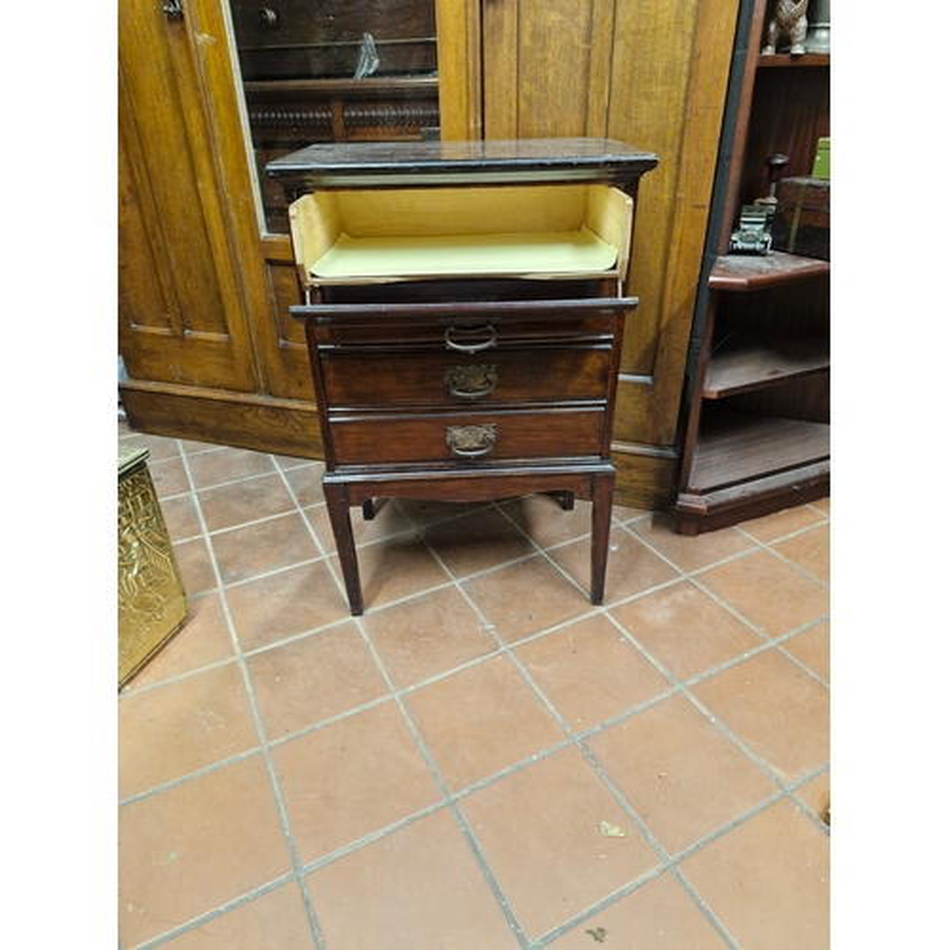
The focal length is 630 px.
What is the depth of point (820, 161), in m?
1.594
